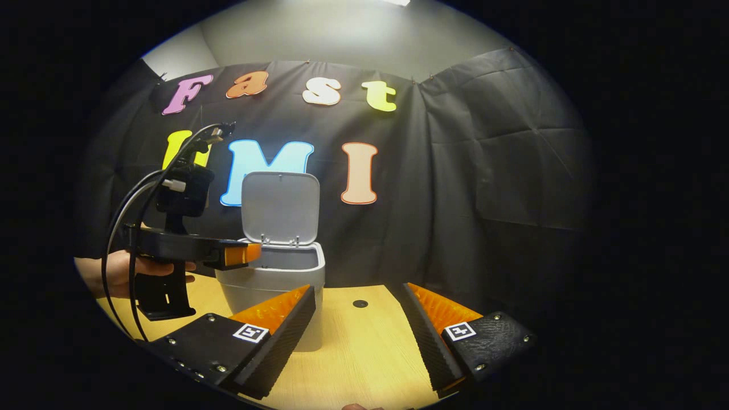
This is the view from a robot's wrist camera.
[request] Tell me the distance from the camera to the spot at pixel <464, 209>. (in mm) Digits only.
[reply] 736
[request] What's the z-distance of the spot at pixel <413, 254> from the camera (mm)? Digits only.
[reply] 854
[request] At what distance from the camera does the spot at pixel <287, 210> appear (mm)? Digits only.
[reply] 427
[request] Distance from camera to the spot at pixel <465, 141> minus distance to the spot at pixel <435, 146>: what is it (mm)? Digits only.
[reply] -144
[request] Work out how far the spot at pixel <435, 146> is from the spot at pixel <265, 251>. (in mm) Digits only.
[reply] 929
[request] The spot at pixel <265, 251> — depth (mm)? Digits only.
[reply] 403
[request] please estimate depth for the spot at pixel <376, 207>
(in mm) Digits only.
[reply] 818
